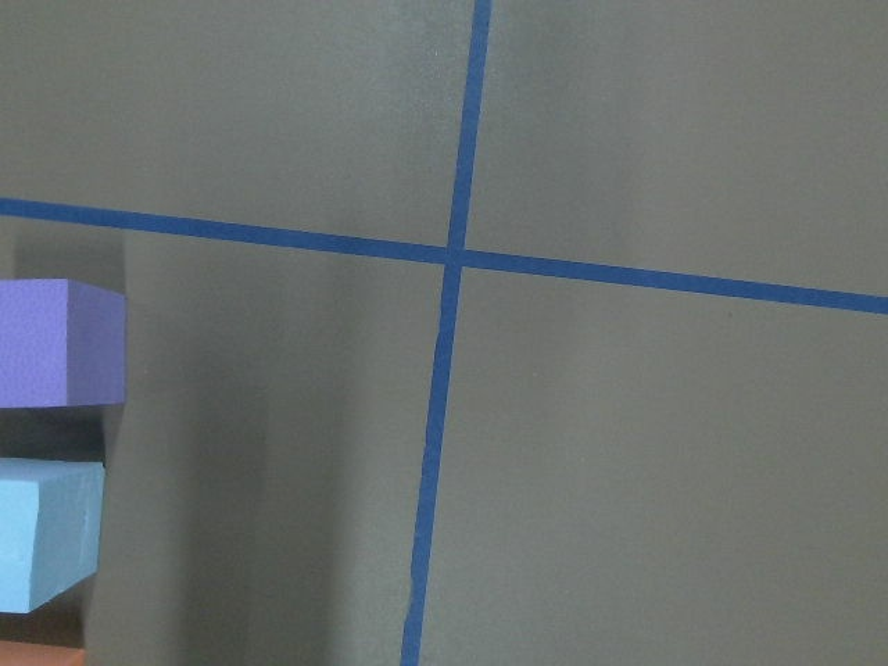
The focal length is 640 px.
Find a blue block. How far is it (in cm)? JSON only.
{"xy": [50, 500], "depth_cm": 30.7}
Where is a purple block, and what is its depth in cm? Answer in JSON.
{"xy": [63, 326], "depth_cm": 30.3}
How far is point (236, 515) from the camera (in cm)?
36.1
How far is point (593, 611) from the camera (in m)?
0.366
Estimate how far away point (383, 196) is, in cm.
37.5
